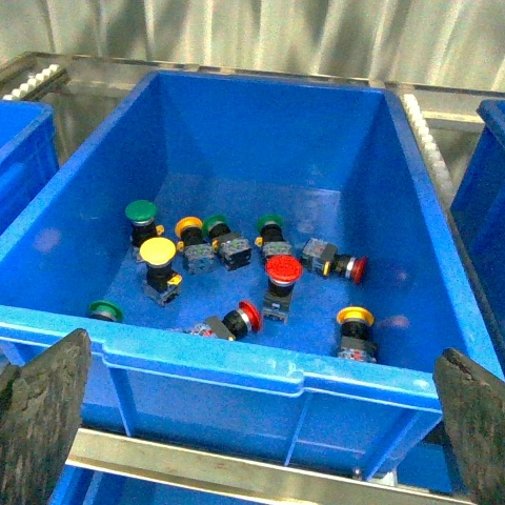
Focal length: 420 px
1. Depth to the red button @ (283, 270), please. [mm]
Roughly 453 mm.
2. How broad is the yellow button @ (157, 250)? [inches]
Roughly 1.6 in.
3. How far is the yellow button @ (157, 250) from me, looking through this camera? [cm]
Roughly 46.3 cm.
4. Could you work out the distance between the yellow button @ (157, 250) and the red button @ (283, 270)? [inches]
Roughly 5.5 in.
